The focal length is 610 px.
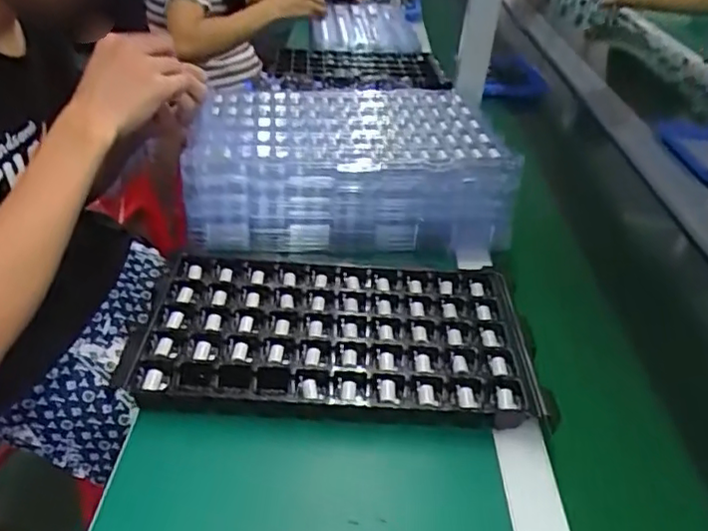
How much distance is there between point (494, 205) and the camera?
0.680 metres

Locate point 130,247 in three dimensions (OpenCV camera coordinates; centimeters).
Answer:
(-31.3, -2.6, 85.4)

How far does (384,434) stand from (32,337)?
45.4 cm

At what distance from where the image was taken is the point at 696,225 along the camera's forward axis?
1.526 metres

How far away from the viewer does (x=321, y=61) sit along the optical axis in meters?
1.150

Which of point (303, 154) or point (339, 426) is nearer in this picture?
point (339, 426)

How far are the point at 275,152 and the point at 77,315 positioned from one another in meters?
0.329

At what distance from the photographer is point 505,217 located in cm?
69.0

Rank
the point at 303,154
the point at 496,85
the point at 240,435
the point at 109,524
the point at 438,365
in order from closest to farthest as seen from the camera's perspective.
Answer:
1. the point at 109,524
2. the point at 240,435
3. the point at 438,365
4. the point at 303,154
5. the point at 496,85

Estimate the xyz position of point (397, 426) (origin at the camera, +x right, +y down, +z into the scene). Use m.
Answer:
(0.036, 0.134, 0.508)

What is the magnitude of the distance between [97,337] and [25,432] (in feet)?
0.435

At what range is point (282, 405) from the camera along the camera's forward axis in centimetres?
49.6

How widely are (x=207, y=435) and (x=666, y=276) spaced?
125.1cm

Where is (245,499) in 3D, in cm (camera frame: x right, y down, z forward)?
(-7.9, 17.1, 44.5)

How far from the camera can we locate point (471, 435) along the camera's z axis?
1.642ft

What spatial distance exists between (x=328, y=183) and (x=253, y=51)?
33.69 inches

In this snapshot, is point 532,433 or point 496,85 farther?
point 496,85

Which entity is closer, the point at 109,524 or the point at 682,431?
the point at 109,524

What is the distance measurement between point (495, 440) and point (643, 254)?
3.901ft

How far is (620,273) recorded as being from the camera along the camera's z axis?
1485mm

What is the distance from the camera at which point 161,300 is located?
0.574 m

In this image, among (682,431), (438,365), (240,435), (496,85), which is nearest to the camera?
(240,435)

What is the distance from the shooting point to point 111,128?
52.8cm
